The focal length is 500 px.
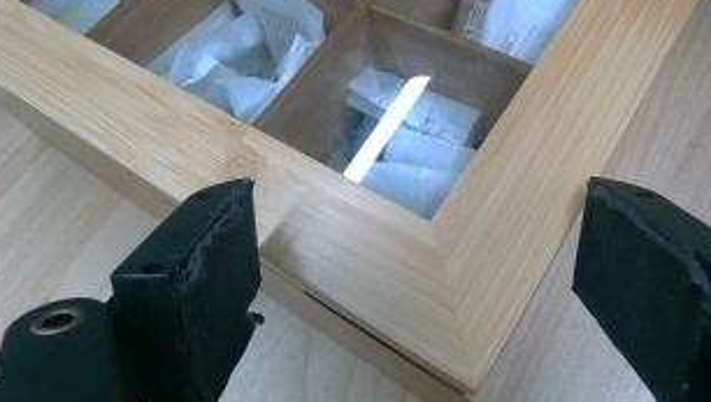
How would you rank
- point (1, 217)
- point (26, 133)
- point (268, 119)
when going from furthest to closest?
point (26, 133), point (1, 217), point (268, 119)

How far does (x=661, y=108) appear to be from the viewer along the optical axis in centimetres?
20.4

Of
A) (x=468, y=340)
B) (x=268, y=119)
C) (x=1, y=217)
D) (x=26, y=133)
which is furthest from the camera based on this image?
(x=26, y=133)

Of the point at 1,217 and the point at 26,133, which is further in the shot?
the point at 26,133

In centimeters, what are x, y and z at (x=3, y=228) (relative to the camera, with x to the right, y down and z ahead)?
(-15.3, 1.2, 22.6)

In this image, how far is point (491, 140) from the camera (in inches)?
4.15

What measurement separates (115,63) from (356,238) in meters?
0.084

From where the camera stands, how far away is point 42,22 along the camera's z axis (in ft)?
0.501

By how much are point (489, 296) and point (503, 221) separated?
0.050ft

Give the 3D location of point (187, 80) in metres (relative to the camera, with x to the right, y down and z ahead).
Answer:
(-0.051, -0.037, 0.159)

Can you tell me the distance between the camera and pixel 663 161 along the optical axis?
19.3 cm

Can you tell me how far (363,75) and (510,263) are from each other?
0.085 meters

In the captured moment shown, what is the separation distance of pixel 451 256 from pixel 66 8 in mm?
194

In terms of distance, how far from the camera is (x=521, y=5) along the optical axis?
179 mm

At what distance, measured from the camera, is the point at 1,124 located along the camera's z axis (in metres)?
0.256

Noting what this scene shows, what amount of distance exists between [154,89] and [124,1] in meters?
0.062

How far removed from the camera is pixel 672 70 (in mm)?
211

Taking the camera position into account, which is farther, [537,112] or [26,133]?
[26,133]

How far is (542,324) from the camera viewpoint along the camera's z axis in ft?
0.565

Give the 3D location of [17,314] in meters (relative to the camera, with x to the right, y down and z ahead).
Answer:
(-0.135, 0.046, 0.206)

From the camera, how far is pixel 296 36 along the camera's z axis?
0.569ft

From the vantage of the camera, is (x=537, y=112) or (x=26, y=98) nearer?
(x=537, y=112)
